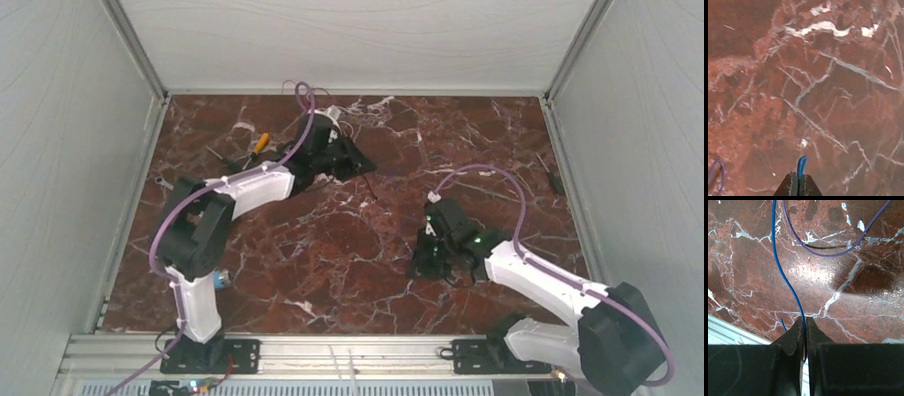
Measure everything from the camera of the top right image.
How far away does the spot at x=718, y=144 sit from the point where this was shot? approximately 252 millimetres
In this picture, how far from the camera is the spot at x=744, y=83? approximately 273 millimetres
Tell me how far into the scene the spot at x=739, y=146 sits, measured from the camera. approximately 269 millimetres
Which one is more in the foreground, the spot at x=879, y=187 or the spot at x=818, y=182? the spot at x=818, y=182
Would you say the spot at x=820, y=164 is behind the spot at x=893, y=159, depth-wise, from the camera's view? no
